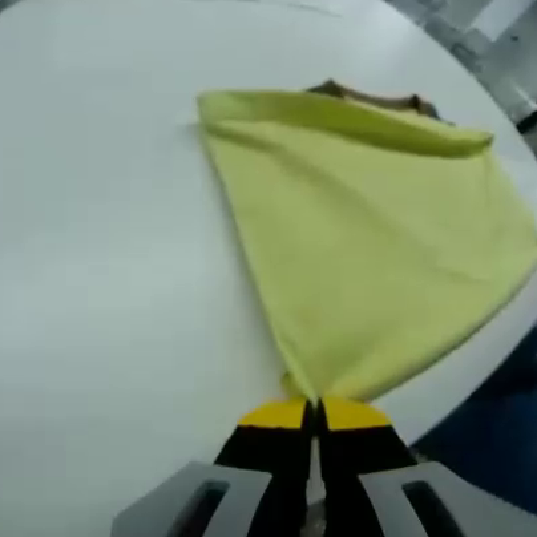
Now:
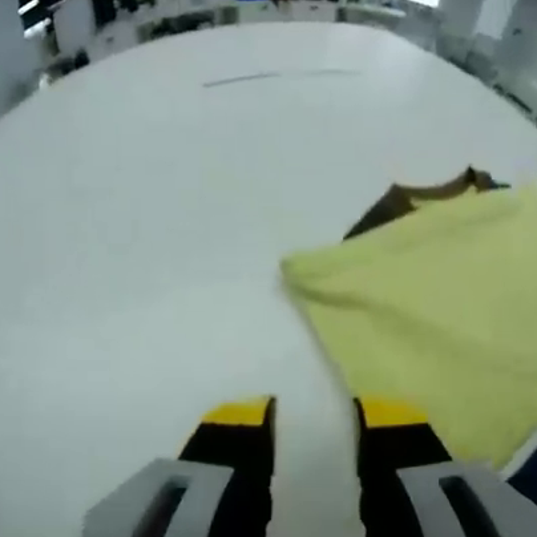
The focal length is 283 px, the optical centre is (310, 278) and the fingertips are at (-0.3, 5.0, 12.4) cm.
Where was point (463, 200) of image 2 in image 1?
[401, 114]
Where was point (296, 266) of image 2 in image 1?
[211, 103]
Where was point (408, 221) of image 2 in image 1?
[340, 103]
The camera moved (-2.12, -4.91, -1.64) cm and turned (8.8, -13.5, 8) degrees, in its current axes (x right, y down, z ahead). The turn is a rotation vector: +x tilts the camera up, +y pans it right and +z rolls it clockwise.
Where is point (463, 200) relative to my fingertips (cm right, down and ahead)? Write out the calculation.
Same point in image 1: (401, 114)
Lens distortion: too large to triangulate
Depth by eye: about 24.9 cm
Right of the camera: about 15.4 cm
Down from the camera: about -8.0 cm
Offset = (right, down, depth) - fingertips = (15.4, -8.0, 24.9) - (-0.3, 5.0, 12.4) = (15.7, -13.0, 12.5) cm
Between the fingers? no
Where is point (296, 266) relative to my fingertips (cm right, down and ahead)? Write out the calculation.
Same point in image 1: (211, 103)
Lens distortion: too large to triangulate
Depth by eye: about 18.9 cm
Right of the camera = (x - centre x) * depth / focal length = (296 - 310) * 18.9 / 283 = -0.9 cm
Down from the camera = (y - centre y) * depth / focal length = (266 - 278) * 18.9 / 283 = -0.8 cm
Offset = (right, down, depth) - fingertips = (-0.9, -0.8, 18.9) - (-0.3, 5.0, 12.4) = (-0.6, -5.8, 6.5) cm
Between the fingers? no
